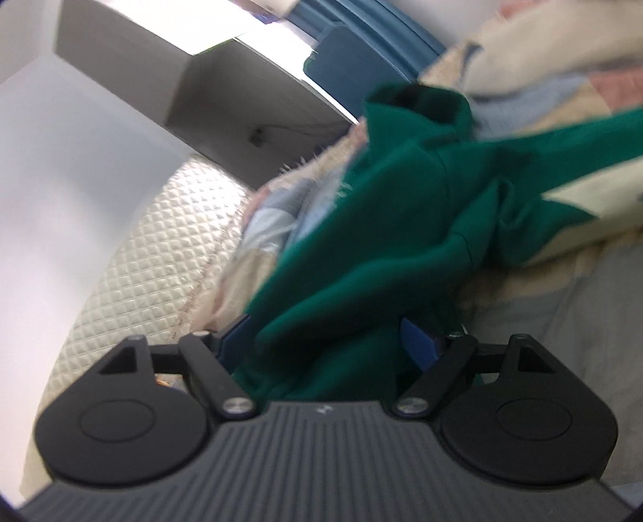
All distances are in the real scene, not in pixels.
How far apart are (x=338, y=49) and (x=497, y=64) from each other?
121.3cm

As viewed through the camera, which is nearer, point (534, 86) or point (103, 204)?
point (534, 86)

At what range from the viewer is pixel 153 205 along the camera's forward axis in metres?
1.182

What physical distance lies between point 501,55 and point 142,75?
5.185ft

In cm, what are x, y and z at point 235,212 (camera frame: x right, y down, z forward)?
(-45.0, -19.4, 141.9)

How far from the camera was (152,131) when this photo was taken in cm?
137.7

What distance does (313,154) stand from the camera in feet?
5.680

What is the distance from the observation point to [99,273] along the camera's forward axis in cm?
99.4

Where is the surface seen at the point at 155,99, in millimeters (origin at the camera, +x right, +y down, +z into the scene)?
(-912, -809, 1243)

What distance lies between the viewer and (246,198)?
1491 millimetres

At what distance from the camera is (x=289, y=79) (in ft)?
4.860

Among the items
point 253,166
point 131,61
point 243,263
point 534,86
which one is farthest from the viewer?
point 253,166

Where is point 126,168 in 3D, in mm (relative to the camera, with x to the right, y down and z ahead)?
(-1015, -421, 1221)

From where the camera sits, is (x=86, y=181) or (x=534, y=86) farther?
(x=86, y=181)

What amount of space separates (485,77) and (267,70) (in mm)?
1412

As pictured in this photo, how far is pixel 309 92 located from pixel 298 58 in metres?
0.361

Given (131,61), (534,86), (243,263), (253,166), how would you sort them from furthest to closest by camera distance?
(253,166) > (131,61) > (243,263) > (534,86)

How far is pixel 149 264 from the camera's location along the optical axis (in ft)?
3.490

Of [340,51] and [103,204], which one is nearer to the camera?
[103,204]

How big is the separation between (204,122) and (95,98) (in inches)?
29.77

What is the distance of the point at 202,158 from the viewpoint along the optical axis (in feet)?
4.772

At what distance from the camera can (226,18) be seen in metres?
1.384

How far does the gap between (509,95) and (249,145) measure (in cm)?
161.1
